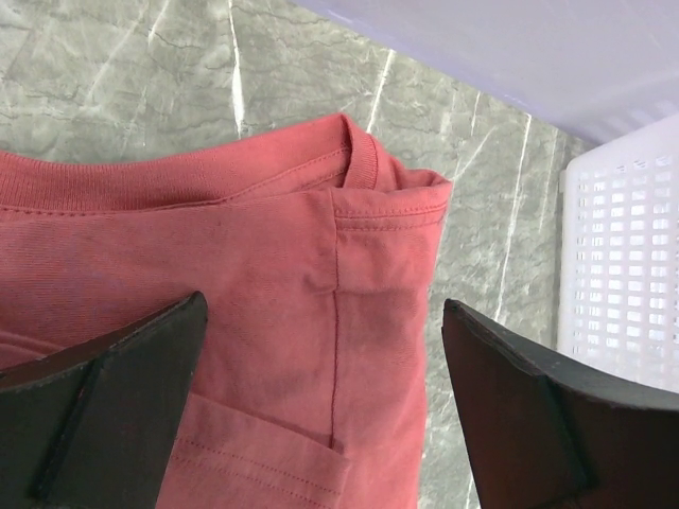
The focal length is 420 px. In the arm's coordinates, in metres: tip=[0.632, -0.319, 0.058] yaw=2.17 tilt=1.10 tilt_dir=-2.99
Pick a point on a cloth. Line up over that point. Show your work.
Cloth: pixel (305, 233)
Going straight down, the gripper lands at: (288, 303)
Error right in the image ~ 0.005 m
Error up in the image ~ 0.028 m
Image right, in the arm's axes = (cos(yaw), sin(yaw)) = (cos(2.17), sin(2.17)) = (-0.564, 0.826)
Image up, in the arm's axes = (-sin(yaw), cos(yaw)) = (-0.826, -0.564)
Move = error right * image right + error up * image up = 0.005 * (-0.564, 0.826) + 0.028 * (-0.826, -0.564) = (-0.026, -0.012) m
Goal = tip + move = (0.632, -0.319) + (-0.026, -0.012) = (0.606, -0.331) m
Distance to move = sqrt((-0.026)**2 + (-0.012)**2) = 0.029 m
Already lined up (within 0.02 m)? 0.029 >= 0.02, so no
